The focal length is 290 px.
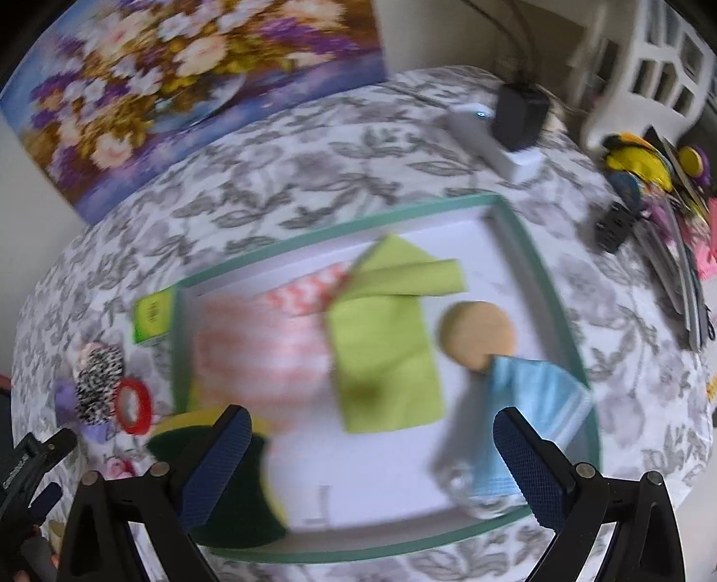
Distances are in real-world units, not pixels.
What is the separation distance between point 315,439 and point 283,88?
1.438ft

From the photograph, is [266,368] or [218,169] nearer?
[266,368]

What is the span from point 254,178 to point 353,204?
0.132 metres

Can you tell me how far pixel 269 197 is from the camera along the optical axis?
0.287 m

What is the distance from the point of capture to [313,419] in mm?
188

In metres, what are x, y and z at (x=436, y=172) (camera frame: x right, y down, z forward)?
(0.076, -0.120, 0.268)

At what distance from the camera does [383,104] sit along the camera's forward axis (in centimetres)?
33.6

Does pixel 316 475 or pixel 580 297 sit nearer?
pixel 316 475

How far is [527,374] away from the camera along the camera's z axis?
15.5 cm

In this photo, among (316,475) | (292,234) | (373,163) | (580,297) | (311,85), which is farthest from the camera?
(311,85)

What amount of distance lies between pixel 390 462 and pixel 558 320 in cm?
15.4

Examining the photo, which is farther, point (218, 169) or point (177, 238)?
point (218, 169)

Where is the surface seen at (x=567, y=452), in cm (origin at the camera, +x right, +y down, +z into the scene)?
(15.2, 11.3, 14.6)

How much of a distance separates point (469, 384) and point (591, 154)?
0.350 m

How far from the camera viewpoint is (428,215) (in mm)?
226

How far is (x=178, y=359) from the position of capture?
0.202 m

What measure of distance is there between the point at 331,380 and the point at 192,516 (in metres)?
0.146

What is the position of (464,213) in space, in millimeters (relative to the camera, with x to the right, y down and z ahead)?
(88, -67, 228)

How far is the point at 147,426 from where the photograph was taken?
201 mm

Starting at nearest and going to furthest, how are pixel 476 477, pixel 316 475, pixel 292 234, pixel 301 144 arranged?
pixel 476 477 < pixel 316 475 < pixel 292 234 < pixel 301 144

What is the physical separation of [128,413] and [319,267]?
9.97 inches

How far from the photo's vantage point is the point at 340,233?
0.741ft

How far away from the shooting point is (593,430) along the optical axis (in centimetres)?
13.1
